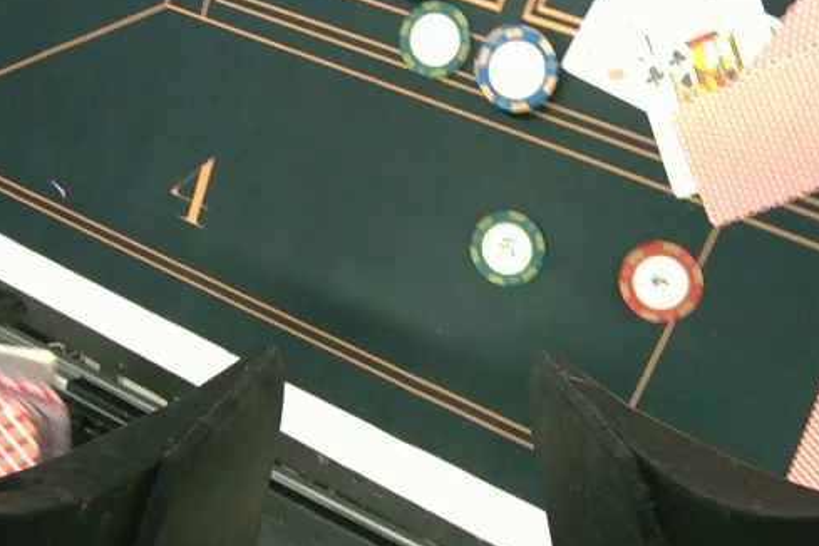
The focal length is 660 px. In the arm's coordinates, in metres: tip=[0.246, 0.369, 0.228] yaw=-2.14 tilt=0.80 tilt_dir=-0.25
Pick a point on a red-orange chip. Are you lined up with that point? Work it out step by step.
Red-orange chip: pixel (662, 282)
Where the gripper would land if lowered vertically: (535, 271)
Offset right in the picture ≈ 0.064 m
Offset up in the picture ≈ -0.004 m
Picture right, in the arm's axes = (cos(yaw), sin(yaw)) = (cos(-2.14), sin(-2.14)) = (-0.539, -0.842)
Picture up, in the arm's axes = (-sin(yaw), cos(yaw)) = (0.842, -0.539)
Move = offset right · picture right + offset up · picture up = 0.064 · (-0.539, -0.842) + (-0.004) · (0.842, -0.539) = (-0.038, -0.052) m
New position = tip + move = (0.246, 0.369) + (-0.038, -0.052) = (0.208, 0.317) m
Length of the move = √((-0.038)² + (-0.052)²) = 0.064 m
Lined up (within 0.02 m)? 0.064 ≥ 0.02, so no
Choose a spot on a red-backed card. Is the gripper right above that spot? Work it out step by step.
Red-backed card: pixel (803, 124)
Where the gripper would land if lowered vertically: (535, 271)
Offset right in the picture ≈ 0.125 m
Offset up in the picture ≈ 0.074 m
Picture right, in the arm's axes = (cos(yaw), sin(yaw)) = (cos(-2.14), sin(-2.14)) = (-0.539, -0.842)
Picture up, in the arm's axes = (-sin(yaw), cos(yaw)) = (0.842, -0.539)
Move = offset right · picture right + offset up · picture up = 0.125 · (-0.539, -0.842) + 0.074 · (0.842, -0.539) = (-0.005, -0.145) m
New position = tip + move = (0.246, 0.369) + (-0.005, -0.145) = (0.241, 0.224) m
Length of the move = √((-0.005)² + (-0.145)²) = 0.145 m
Lined up (within 0.02 m)? 0.145 ≥ 0.02, so no
